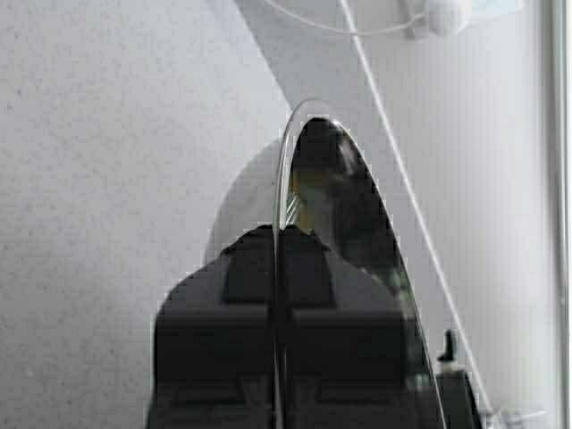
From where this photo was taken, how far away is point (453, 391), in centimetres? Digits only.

83.5

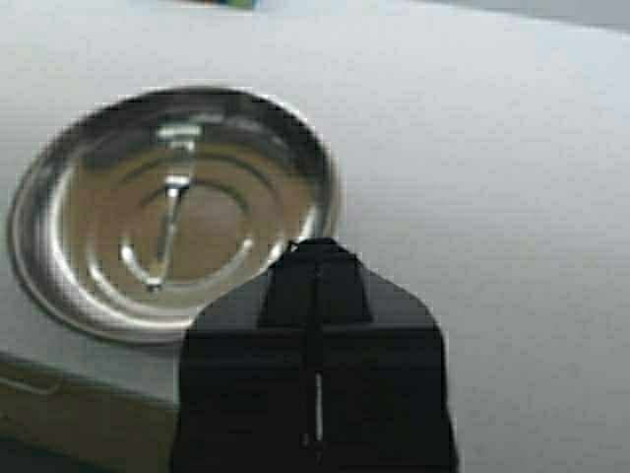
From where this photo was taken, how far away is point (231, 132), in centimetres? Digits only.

63.5

